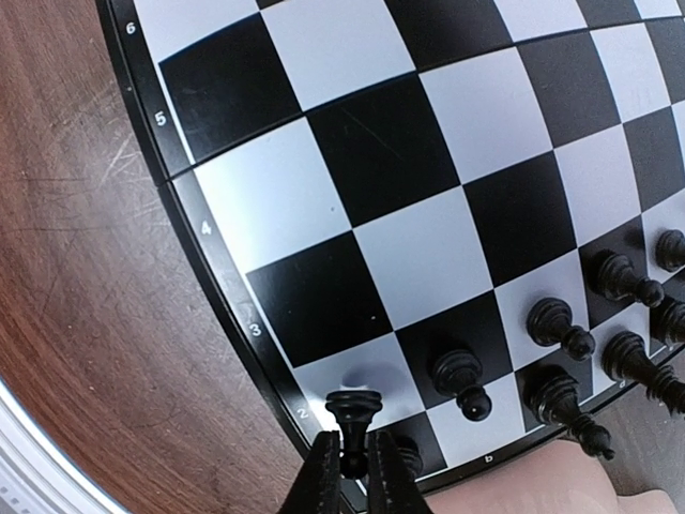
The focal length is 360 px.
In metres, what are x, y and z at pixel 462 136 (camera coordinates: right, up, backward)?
(0.030, 0.031, -0.089)

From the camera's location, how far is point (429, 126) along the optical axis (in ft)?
0.291

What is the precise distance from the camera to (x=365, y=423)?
0.091m

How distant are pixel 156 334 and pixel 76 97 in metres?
0.091

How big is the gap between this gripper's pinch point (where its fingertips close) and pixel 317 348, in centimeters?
3.1

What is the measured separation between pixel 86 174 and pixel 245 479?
0.137 metres

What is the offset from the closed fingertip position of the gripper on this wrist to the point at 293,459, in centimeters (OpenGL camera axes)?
(-2.4, -2.8, -3.8)

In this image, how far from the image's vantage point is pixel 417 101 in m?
0.087

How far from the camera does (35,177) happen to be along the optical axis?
10.0cm

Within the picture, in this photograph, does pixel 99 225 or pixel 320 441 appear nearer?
pixel 320 441

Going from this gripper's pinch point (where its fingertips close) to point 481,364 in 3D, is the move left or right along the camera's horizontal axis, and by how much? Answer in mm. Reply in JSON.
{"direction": "right", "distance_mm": 39}

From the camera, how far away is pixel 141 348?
0.382 ft

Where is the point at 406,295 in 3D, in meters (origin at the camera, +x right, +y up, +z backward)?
(0.016, -0.011, -0.099)

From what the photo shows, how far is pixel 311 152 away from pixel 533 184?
0.204 feet

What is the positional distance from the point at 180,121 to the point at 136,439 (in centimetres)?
13.2

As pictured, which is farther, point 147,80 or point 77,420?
point 77,420

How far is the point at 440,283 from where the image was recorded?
9.8cm

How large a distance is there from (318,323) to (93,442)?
135 mm

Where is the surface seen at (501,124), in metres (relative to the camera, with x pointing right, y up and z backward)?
(0.042, 0.035, -0.089)

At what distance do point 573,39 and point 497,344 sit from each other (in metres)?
0.099

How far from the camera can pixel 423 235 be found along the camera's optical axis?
0.095m

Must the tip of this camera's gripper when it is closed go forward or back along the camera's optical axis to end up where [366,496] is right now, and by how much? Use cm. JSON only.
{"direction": "back", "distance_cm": 3.1}

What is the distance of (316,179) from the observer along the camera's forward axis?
3.57 inches

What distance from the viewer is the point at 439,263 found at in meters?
0.097
